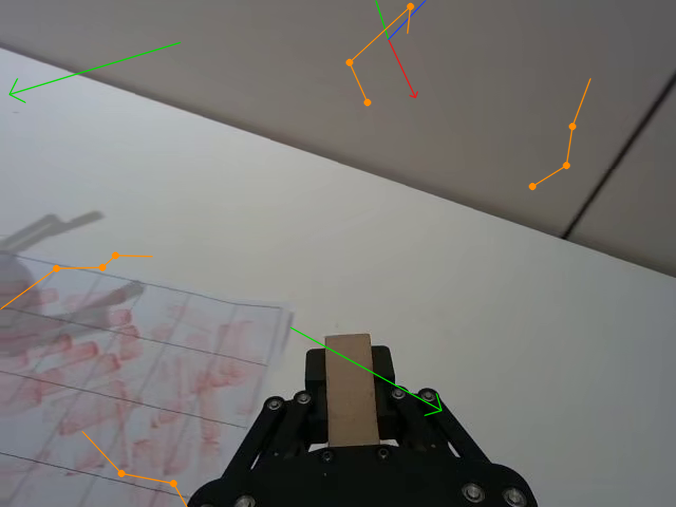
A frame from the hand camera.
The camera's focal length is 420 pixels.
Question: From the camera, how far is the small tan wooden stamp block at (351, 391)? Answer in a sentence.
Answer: The small tan wooden stamp block at (351, 391) appears at a camera distance of 14.7 centimetres.

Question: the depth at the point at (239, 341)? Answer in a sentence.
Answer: Measured from the camera, the point at (239, 341) is 27.0 centimetres away.

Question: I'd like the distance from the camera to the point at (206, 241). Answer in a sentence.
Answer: The point at (206, 241) lies at roughly 32.2 centimetres from the camera.

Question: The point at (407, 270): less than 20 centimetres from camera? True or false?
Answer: False.

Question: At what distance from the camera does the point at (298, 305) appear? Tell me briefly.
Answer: The depth of the point at (298, 305) is 29.3 centimetres.

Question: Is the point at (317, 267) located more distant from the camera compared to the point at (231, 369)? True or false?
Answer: True.

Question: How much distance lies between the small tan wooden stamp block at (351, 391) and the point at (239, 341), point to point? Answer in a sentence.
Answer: The point at (239, 341) lies at a distance from the small tan wooden stamp block at (351, 391) of about 14.1 centimetres.

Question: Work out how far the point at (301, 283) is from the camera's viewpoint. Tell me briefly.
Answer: The point at (301, 283) sits 30.5 centimetres from the camera.

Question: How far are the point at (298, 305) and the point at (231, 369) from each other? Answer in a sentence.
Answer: From the point at (298, 305) to the point at (231, 369) it is 6.3 centimetres.

